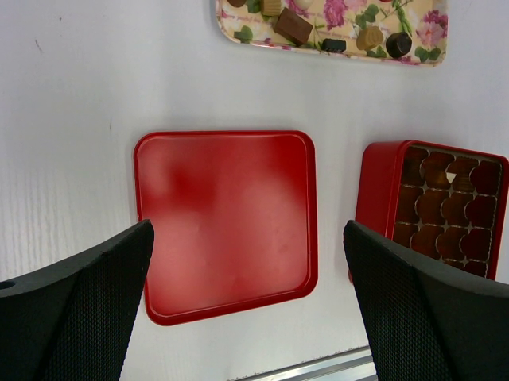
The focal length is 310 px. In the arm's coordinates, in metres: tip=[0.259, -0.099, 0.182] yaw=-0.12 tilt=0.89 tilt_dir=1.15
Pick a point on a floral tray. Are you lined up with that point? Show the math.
Floral tray: at (336, 19)
Going straight down, the gripper lands at: (190, 204)
Offset right in the image: about 0.159 m
Offset up in the image: about 0.201 m
Image right, in the arm's axes = (cos(yaw), sin(yaw)) = (cos(-0.12), sin(-0.12)) = (0.993, -0.120)
Image up, in the arm's axes = (-sin(yaw), cos(yaw)) = (0.120, 0.993)
Move = offset right * image right + offset up * image up = 0.159 * (0.993, -0.120) + 0.201 * (0.120, 0.993) = (0.182, 0.181) m
Target = tip + move = (0.259, -0.099) + (0.182, 0.181) = (0.441, 0.082) m
Length of the move = sqrt(0.182^2 + 0.181^2) = 0.257 m
Lined up (within 0.02 m)? 0.257 >= 0.02, so no
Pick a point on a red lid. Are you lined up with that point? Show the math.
Red lid: at (227, 198)
Going straight down, the gripper lands at: (190, 204)
Offset right in the image: about 0.037 m
Offset up in the image: about 0.005 m
Image right, in the arm's axes = (cos(yaw), sin(yaw)) = (cos(-0.12), sin(-0.12)) = (0.993, -0.120)
Image up, in the arm's axes = (-sin(yaw), cos(yaw)) = (0.120, 0.993)
Move = offset right * image right + offset up * image up = 0.037 * (0.993, -0.120) + 0.005 * (0.120, 0.993) = (0.037, 0.001) m
Target = tip + move = (0.259, -0.099) + (0.037, 0.001) = (0.296, -0.098) m
Length of the move = sqrt(0.037^2 + 0.001^2) = 0.037 m
Lined up (within 0.02 m)? 0.037 >= 0.02, so no
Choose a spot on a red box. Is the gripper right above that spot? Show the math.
Red box: at (433, 198)
Going straight down, the gripper lands at: (190, 204)
Offset right in the image: about 0.271 m
Offset up in the image: about 0.002 m
Image right, in the arm's axes = (cos(yaw), sin(yaw)) = (cos(-0.12), sin(-0.12)) = (0.993, -0.120)
Image up, in the arm's axes = (-sin(yaw), cos(yaw)) = (0.120, 0.993)
Move = offset right * image right + offset up * image up = 0.271 * (0.993, -0.120) + 0.002 * (0.120, 0.993) = (0.269, -0.031) m
Target = tip + move = (0.259, -0.099) + (0.269, -0.031) = (0.528, -0.130) m
Length of the move = sqrt(0.269^2 + (-0.031)^2) = 0.271 m
Lined up (within 0.02 m)? 0.271 >= 0.02, so no
